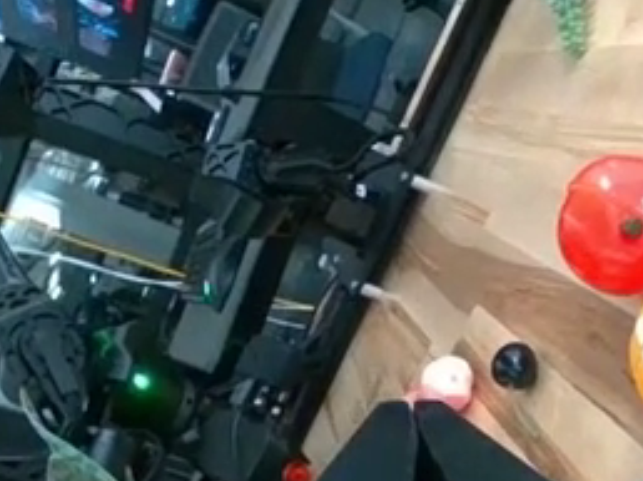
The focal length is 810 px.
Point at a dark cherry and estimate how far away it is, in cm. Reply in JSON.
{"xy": [517, 357], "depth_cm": 42.9}
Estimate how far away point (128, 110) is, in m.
0.693
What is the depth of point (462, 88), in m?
0.744
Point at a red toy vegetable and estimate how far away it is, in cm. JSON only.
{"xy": [629, 215], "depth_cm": 33.7}
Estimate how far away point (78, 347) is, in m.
0.553
